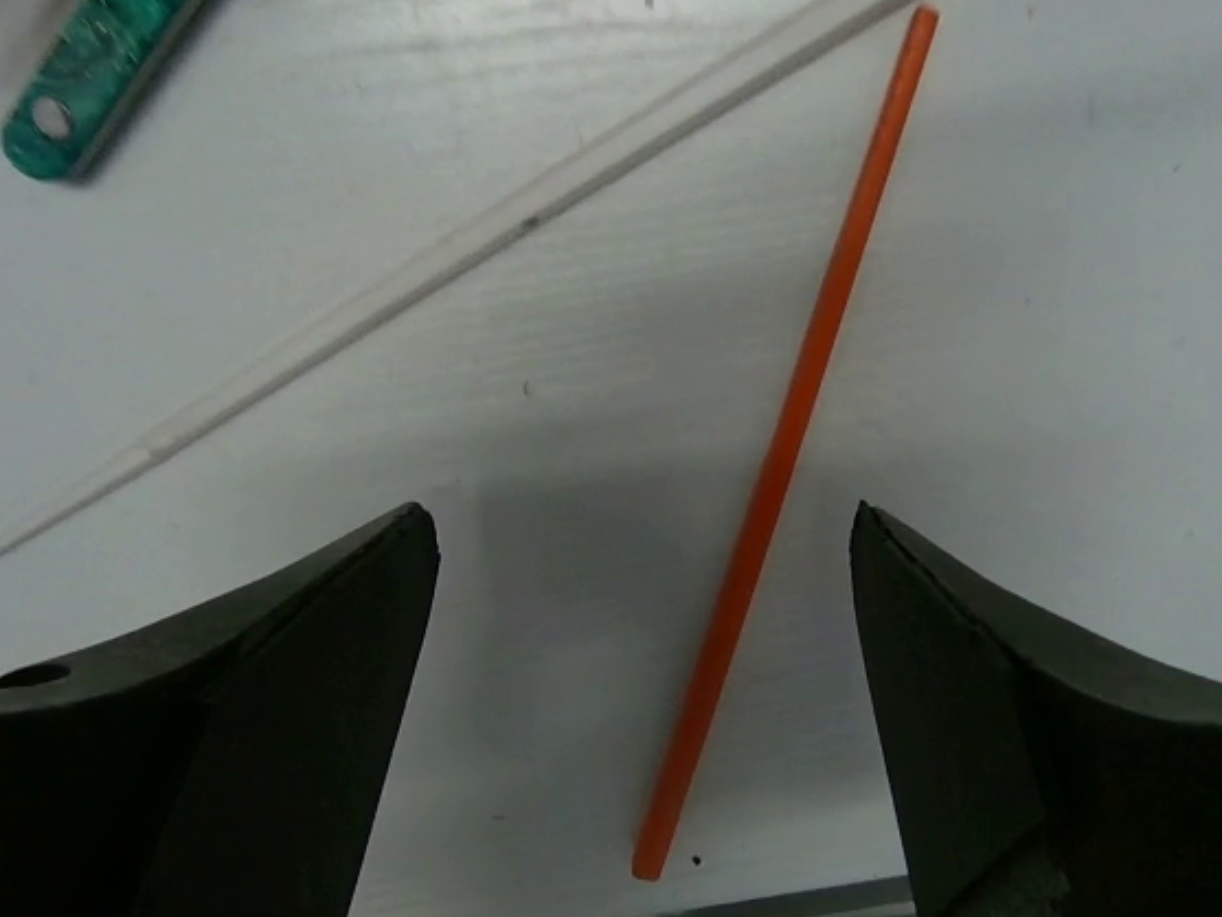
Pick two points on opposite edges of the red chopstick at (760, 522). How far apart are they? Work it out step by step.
Actual span ≈ 19.1 cm
Edges: (642, 877), (932, 8)
Span in pixels = √((932 − 642)² + (877 − 8)²) = 916 px
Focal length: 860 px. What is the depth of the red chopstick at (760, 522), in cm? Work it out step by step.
Depth = focal length × actual span ÷ span in pixels = 860 × 19.1 ÷ 916 = 17.9 cm
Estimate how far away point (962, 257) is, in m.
0.159
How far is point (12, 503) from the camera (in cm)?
17.0
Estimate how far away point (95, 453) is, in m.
0.167
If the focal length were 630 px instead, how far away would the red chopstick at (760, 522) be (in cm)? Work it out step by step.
Depth = focal length × actual span ÷ span in pixels = 630 × 19.1 ÷ 916 = 13.1 cm
